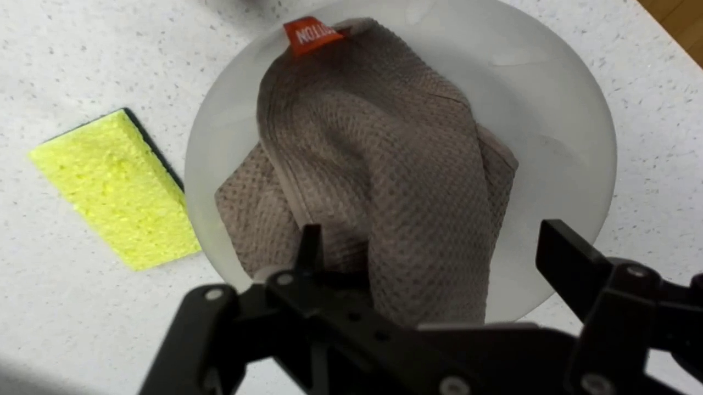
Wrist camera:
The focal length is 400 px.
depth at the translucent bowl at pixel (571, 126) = 0.176 meters
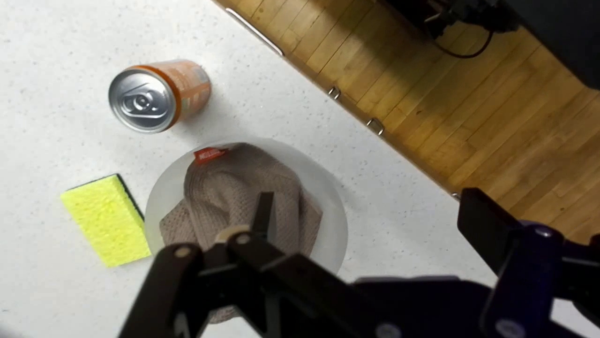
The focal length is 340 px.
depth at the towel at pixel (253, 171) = 0.376 meters
